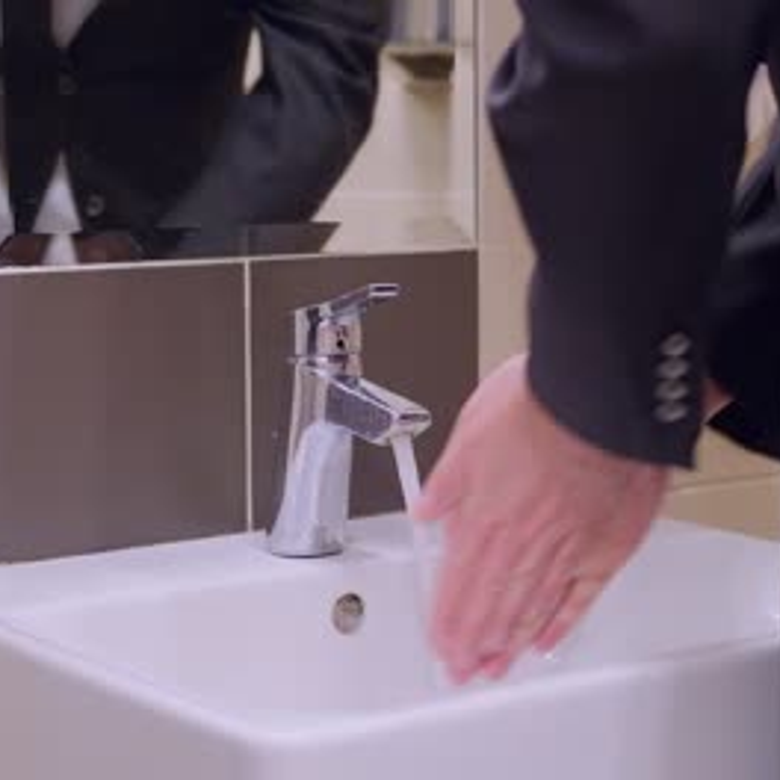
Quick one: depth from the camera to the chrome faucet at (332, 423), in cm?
Approximately 179.0 cm.

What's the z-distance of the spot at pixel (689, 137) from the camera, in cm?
Approximately 118.5 cm.

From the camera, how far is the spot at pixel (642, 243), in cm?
Approximately 119.6 cm.

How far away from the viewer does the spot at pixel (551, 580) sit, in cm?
Approximately 127.3 cm.

